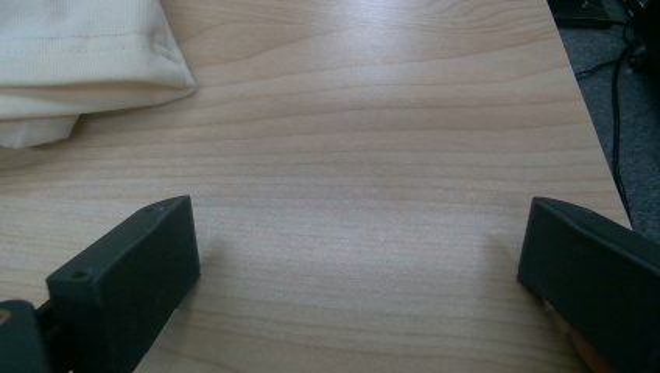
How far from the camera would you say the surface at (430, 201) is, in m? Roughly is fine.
About 0.11 m from the camera.
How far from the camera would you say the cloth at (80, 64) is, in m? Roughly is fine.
About 0.10 m from the camera.
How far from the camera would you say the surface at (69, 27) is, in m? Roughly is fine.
About 0.11 m from the camera.
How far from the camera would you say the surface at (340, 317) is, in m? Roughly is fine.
About 0.09 m from the camera.
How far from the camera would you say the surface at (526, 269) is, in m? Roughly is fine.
About 0.09 m from the camera.
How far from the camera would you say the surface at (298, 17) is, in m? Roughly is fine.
About 0.15 m from the camera.
